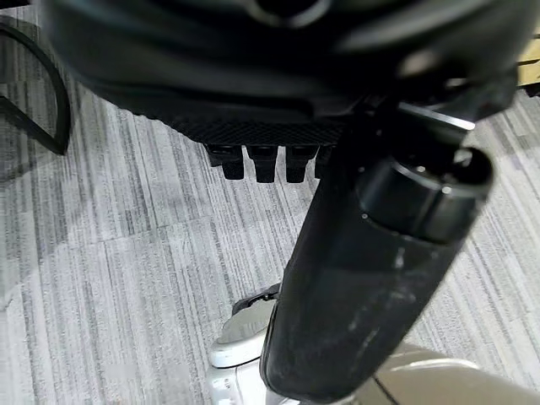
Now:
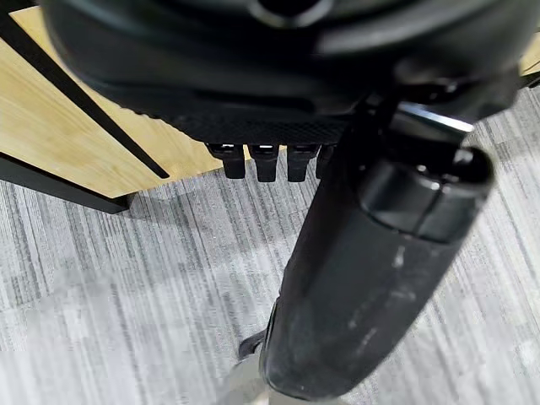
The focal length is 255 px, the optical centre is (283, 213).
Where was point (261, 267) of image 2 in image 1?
hidden
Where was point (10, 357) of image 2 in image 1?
[114, 281]
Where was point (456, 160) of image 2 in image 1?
on the gripper
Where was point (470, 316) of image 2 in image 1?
[517, 271]
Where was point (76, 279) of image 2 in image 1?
[181, 216]
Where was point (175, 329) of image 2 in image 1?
[265, 264]
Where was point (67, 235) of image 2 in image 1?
[174, 179]
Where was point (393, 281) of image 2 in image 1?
on the gripper
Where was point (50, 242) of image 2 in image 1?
[159, 184]
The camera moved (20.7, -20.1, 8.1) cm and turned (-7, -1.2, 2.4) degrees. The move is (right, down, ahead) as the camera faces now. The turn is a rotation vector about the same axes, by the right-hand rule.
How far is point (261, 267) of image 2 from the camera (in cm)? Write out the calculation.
In image 1: hidden, so can't triangulate
Estimated depth ≈ 58.8 cm
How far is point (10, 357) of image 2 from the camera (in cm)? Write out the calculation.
In image 1: (114, 281)
Lens distortion: too large to triangulate
Estimated depth ≈ 50.8 cm
